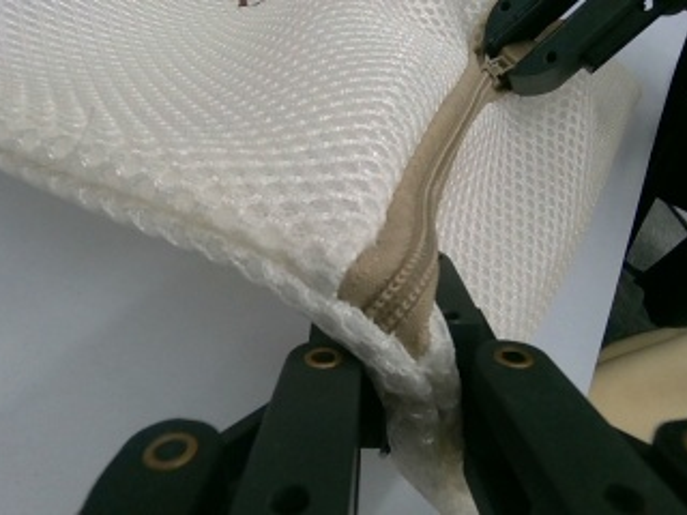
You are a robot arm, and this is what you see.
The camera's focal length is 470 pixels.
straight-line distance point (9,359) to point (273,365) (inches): 2
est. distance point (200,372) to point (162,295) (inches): 1
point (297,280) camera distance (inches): 3
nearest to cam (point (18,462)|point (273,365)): point (18,462)
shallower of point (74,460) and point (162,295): point (74,460)
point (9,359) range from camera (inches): 4
